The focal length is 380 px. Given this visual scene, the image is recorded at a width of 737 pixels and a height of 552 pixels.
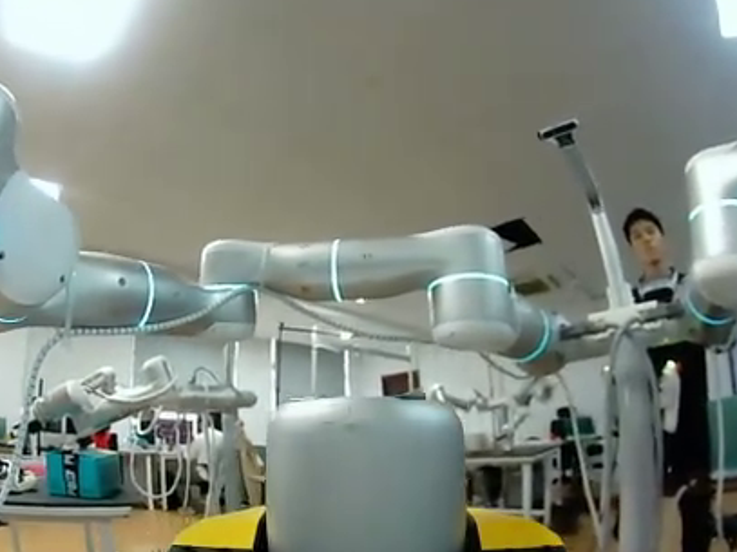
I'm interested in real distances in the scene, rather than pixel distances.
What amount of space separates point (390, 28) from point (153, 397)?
1820 mm

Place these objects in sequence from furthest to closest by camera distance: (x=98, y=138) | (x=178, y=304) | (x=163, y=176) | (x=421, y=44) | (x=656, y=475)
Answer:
1. (x=163, y=176)
2. (x=98, y=138)
3. (x=421, y=44)
4. (x=656, y=475)
5. (x=178, y=304)

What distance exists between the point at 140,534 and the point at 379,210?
3.406 metres

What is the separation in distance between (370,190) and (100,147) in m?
1.924

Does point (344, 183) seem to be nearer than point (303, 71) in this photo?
No

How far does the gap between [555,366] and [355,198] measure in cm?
226.2

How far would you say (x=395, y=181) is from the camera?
265.2cm

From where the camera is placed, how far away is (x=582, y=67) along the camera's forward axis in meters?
1.570

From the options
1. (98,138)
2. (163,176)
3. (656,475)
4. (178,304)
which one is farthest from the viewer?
(163,176)

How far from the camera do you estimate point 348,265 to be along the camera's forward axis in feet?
1.877

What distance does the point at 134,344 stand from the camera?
449.0 cm

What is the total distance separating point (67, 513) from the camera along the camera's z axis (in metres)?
0.743

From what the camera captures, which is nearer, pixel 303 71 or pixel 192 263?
pixel 303 71

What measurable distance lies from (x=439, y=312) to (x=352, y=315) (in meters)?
4.417

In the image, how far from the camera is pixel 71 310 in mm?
334

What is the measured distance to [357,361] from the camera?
16.527 ft

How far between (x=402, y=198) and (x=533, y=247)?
4.954 feet

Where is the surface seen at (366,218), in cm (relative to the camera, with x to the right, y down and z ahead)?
(-1.5, -47.0, 307.3)

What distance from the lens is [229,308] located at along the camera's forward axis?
56.3 cm

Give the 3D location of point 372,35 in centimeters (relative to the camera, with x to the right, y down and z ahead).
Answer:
(1.1, -115.6, 155.9)

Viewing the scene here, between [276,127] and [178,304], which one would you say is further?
[276,127]

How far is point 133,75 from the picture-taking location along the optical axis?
1.541m

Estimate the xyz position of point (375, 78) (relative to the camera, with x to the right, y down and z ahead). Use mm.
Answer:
(33, -1044, 1821)
